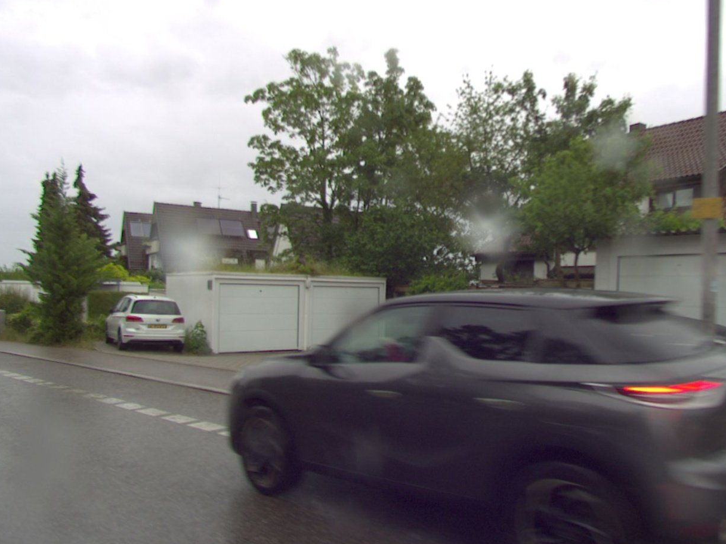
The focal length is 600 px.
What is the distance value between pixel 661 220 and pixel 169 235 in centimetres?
4829

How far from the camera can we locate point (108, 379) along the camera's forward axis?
38.2ft

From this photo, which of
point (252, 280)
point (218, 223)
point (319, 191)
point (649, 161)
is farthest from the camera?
point (218, 223)

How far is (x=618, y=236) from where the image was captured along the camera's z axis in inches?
404

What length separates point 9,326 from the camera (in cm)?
2350

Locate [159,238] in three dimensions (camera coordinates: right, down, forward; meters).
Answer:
(-17.70, -2.81, 54.35)

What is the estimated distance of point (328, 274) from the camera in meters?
20.5

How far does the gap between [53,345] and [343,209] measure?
1170cm

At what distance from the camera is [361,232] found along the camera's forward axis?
26104mm

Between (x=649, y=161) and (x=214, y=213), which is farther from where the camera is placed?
(x=214, y=213)

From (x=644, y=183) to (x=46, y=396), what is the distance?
10715mm

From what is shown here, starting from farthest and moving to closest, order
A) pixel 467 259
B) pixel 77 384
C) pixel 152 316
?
1. pixel 467 259
2. pixel 152 316
3. pixel 77 384

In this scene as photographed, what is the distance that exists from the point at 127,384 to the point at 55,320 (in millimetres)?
9827

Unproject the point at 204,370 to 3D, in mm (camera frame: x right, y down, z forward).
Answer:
(-3112, 1926, 12117)

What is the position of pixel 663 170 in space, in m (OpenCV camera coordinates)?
(5.57, -1.84, 10.66)

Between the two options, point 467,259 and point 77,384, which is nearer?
point 77,384

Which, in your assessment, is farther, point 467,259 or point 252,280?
point 467,259

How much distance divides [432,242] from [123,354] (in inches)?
415

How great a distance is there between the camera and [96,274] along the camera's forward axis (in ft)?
66.5

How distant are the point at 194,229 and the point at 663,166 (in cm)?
5053

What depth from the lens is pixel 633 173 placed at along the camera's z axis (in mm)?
10527

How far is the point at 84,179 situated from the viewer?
54.7m

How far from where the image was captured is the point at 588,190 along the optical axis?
37.7 feet
